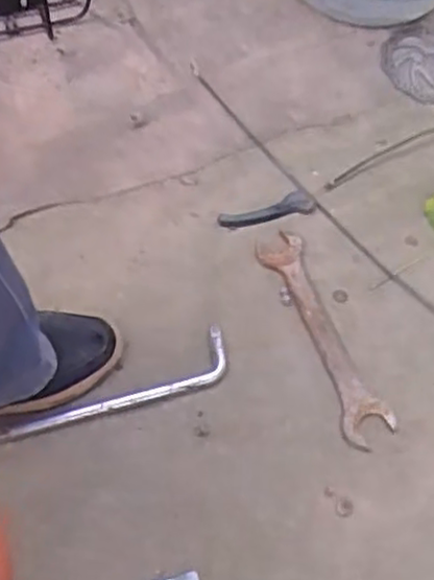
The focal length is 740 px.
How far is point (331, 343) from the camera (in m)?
0.818
